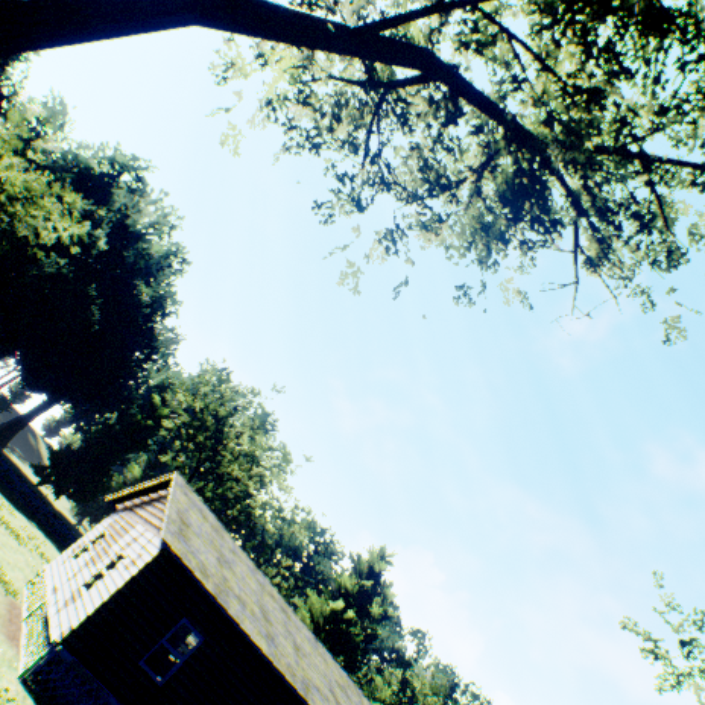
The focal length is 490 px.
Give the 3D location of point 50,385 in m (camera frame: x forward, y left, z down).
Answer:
(63.93, 37.88, 4.25)

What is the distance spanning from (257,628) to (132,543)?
535cm

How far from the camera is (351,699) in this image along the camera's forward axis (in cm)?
2049

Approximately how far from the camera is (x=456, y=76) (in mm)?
9651

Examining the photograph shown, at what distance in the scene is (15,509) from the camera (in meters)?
38.0

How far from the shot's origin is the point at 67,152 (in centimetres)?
7298

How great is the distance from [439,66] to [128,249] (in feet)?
224

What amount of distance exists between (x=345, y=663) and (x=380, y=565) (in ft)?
46.2

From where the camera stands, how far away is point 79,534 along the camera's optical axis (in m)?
79.3

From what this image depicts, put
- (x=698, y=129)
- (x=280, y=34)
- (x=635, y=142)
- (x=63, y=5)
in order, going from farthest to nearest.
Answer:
(x=635, y=142), (x=698, y=129), (x=280, y=34), (x=63, y=5)

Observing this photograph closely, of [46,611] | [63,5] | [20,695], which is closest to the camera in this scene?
[63,5]

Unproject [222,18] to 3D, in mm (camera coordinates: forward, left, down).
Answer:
(6557, 1665, -4349)

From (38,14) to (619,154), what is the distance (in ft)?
37.2

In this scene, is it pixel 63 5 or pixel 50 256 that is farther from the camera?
pixel 50 256

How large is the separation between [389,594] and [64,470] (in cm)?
5046

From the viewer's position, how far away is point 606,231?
11.6 metres

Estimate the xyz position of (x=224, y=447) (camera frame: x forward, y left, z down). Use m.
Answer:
(52.59, 13.46, 10.21)

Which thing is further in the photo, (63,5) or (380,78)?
(380,78)

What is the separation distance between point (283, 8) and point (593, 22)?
6790mm

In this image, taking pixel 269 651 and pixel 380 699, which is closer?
pixel 269 651

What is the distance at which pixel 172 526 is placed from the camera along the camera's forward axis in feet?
50.1

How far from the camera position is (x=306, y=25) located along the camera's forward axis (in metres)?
7.30

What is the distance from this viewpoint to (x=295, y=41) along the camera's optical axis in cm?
739
